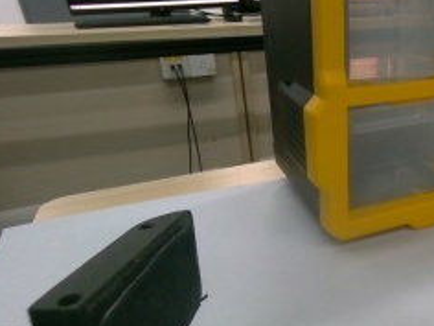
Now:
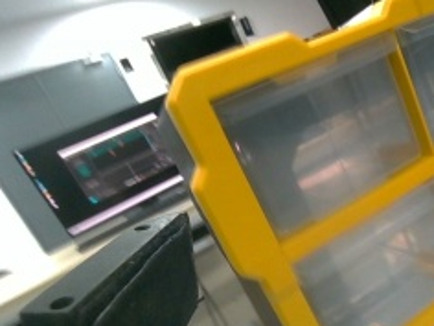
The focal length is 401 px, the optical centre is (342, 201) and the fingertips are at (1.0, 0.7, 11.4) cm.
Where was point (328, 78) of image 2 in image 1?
out of view
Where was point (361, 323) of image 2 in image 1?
[377, 50]
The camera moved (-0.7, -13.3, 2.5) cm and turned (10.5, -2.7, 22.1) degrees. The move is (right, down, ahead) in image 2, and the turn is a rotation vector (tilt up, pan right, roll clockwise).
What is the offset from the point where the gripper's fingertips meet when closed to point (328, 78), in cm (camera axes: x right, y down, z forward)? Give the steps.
Same point in image 1: out of view, so can't triangulate
Depth by eye ≈ 21.9 cm
Right of the camera = (x − centre x) × depth ÷ focal length = (328 − 342) × 21.9 ÷ 401 = -0.8 cm
Down from the camera = (y − centre y) × depth ÷ focal length = (78 − 201) × 21.9 ÷ 401 = -6.7 cm
Offset = (right, down, depth) − fingertips = (-0.8, -6.7, 21.9) − (1.0, 0.7, 11.4) = (-1.8, -7.4, 10.5) cm
Is that point where the fingertips would close? no
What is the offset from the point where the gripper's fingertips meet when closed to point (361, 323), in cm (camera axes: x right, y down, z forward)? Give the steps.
Same point in image 1: (377, 50)
Lens distortion: small
Corrected for the turn = (377, 50) rotated by (-10.5, 2.7, -22.1) degrees = (350, 122)
Shift in y = 122 − 323 = -201 px
Pixels from centre = 122 − 201 = -79 px
Depth = (focal length × move down − pixels from centre × move ahead) ÷ shift = (401 × (-13.3) − (-79) × 2.5) ÷ (-201) = (-5333.3 − (-197.5)) ÷ (-201) = -5135.8 ÷ (-201) = 25.6 cm
Right of the camera = (x − centre x) × depth ÷ focal length = (361 − 342) × 25.6 ÷ 401 = 1.2 cm
Down from the camera = (y − centre y) × depth ÷ focal length = (323 − 201) × 25.6 ÷ 401 = 7.8 cm
Offset = (right, down, depth) − fingertips = (1.2, 7.8, 25.6) − (1.0, 0.7, 11.4) = (0.2, 7.1, 14.2) cm
Is that point where the fingertips would close? no
